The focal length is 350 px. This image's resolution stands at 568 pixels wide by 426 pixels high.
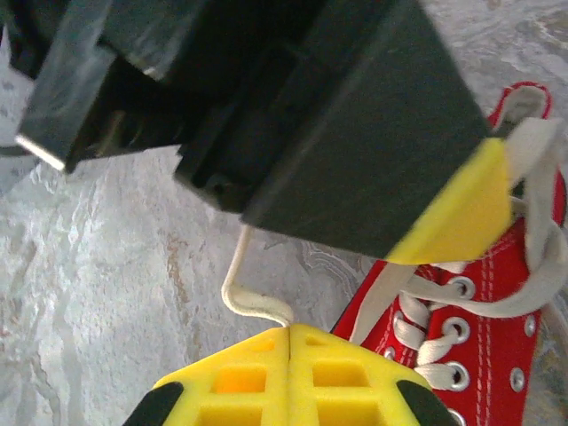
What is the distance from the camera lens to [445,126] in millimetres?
71

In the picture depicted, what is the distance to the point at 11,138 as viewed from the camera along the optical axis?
482mm

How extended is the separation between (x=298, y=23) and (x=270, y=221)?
0.143 ft

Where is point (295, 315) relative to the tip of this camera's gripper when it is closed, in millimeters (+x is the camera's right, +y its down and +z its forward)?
(5, 26, 116)

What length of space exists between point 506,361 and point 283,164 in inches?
4.33

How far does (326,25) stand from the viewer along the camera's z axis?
72 millimetres

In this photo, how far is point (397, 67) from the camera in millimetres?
68

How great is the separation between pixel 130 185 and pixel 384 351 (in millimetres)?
308

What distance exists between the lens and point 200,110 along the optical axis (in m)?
0.083

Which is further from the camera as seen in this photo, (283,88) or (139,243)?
(139,243)

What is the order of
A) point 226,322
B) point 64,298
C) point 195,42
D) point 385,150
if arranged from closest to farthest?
point 195,42, point 385,150, point 226,322, point 64,298

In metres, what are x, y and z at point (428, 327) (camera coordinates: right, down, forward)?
(0.053, 0.042, 0.128)

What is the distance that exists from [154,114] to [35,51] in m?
0.041

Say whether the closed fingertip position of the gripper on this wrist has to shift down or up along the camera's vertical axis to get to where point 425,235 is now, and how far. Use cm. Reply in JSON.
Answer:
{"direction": "up", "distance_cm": 3.0}

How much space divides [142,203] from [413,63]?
0.309 meters

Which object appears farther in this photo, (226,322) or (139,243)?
(139,243)

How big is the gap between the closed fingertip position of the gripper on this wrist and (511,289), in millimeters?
87

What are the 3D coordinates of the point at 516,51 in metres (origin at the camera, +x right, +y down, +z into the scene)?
(0.178, -0.125, 0.264)

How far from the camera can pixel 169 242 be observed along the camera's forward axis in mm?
287

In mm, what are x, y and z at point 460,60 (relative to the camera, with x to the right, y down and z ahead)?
(143, -125, 280)

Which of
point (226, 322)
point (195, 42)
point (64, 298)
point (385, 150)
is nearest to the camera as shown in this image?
point (195, 42)

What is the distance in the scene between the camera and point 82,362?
24.9cm

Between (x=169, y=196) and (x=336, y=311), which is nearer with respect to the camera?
(x=336, y=311)

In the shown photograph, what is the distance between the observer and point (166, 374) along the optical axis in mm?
219

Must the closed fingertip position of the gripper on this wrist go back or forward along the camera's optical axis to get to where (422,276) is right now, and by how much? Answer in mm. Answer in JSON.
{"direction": "forward", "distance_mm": 36}

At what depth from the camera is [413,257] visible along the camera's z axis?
3.14 inches

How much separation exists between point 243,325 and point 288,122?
0.558 feet
